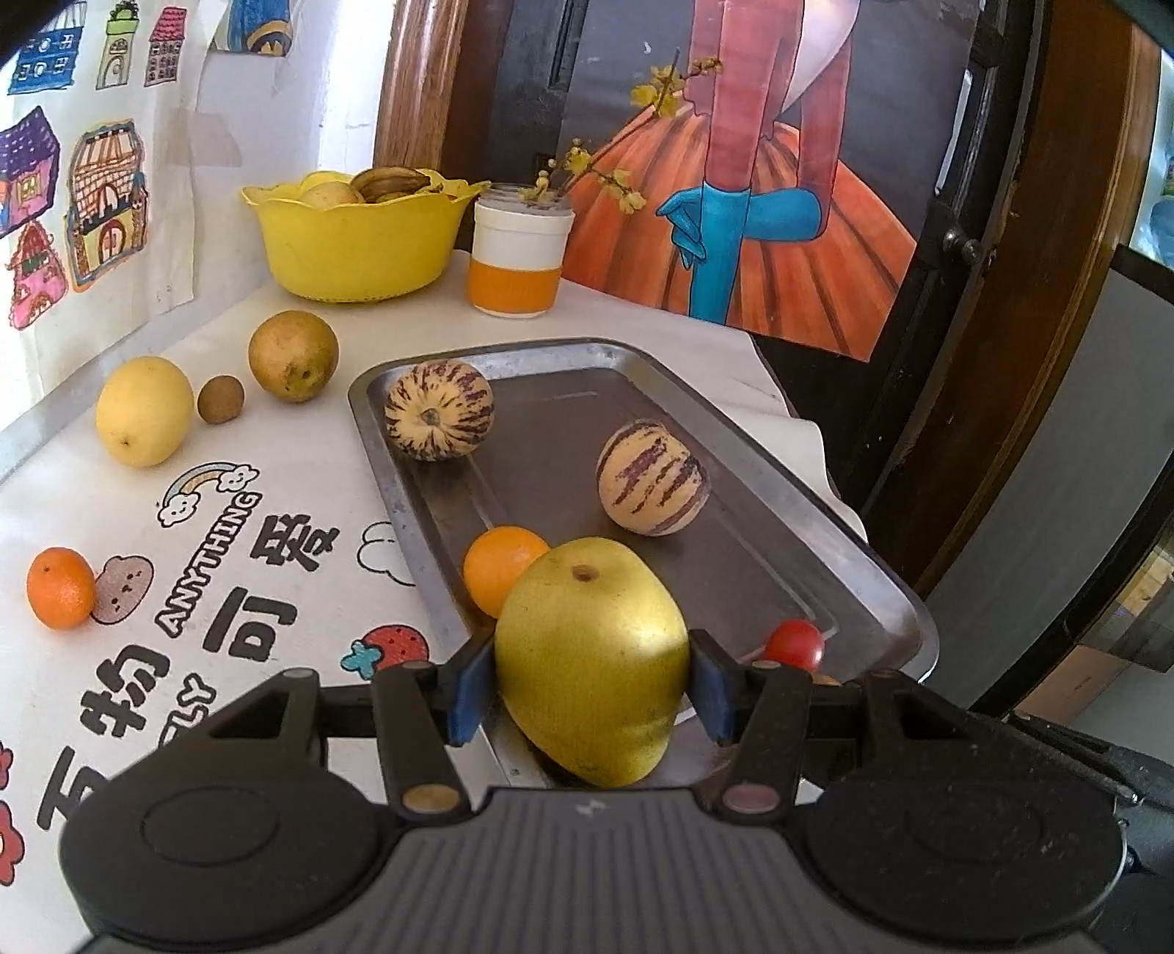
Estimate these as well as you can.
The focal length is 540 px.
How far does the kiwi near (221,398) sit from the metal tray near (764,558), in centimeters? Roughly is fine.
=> 29 cm
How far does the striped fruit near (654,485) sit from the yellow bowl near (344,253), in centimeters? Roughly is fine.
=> 30 cm
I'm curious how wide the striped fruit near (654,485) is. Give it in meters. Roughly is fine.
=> 0.05 m
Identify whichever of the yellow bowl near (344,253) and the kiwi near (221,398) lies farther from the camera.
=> the yellow bowl
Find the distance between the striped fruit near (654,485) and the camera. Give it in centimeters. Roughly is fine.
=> 22 cm
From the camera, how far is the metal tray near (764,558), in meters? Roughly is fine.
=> 0.25 m
